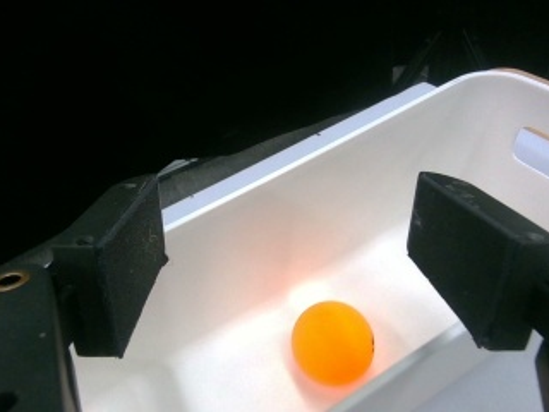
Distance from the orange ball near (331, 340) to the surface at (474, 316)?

It's about 0.106 m.

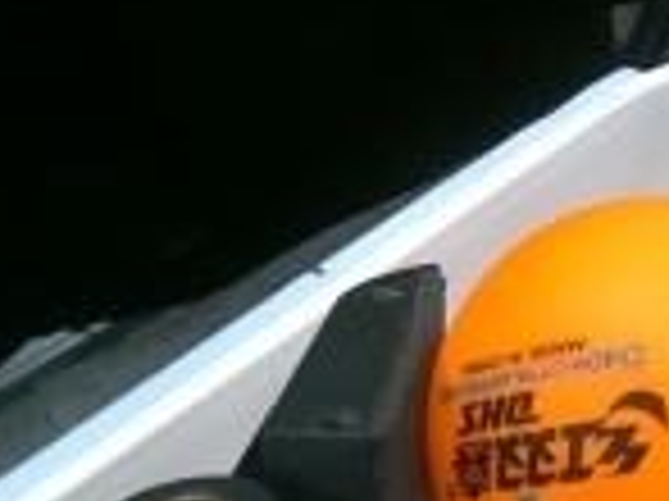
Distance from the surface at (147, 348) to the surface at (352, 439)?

It's about 1.322 m.

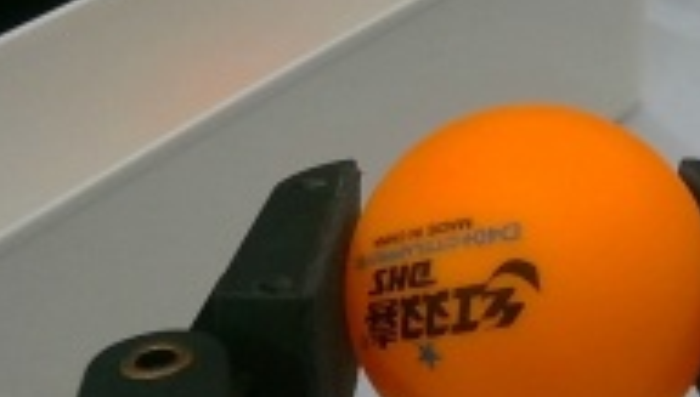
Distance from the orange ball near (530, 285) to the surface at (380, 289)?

It's about 0.016 m.

